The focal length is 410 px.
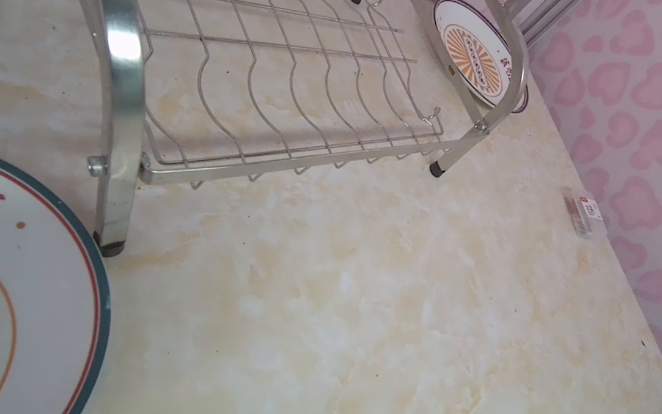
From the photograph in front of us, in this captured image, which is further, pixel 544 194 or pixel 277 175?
pixel 544 194

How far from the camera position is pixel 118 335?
0.252 m

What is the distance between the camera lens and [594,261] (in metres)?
0.548

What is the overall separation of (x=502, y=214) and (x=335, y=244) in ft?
0.817

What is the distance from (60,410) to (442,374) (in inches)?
9.88

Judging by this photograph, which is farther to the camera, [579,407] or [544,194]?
[544,194]

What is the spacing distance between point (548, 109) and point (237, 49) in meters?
0.567

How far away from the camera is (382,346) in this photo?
0.323 metres

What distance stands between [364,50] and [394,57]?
0.046m

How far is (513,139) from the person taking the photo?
57.3 centimetres

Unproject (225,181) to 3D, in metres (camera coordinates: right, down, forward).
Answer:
(-0.073, -0.017, 0.322)

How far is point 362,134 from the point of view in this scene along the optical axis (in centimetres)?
41.5

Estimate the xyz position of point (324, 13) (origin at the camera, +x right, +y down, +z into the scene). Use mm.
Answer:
(-4, -202, 469)

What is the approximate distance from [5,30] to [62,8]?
0.039 meters

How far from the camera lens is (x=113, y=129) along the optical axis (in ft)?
0.596

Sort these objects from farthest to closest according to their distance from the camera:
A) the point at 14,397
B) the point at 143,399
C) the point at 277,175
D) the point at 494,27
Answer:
the point at 494,27
the point at 277,175
the point at 143,399
the point at 14,397

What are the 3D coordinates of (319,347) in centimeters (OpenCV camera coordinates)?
(-0.5, 9.4, 30.0)

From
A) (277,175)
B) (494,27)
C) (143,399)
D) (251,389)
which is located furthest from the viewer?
(494,27)

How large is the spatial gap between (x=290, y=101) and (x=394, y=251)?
157 mm

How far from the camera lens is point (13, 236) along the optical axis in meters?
0.245

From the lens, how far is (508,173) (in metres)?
0.528

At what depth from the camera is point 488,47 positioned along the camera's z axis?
0.643 meters

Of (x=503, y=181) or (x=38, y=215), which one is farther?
(x=503, y=181)
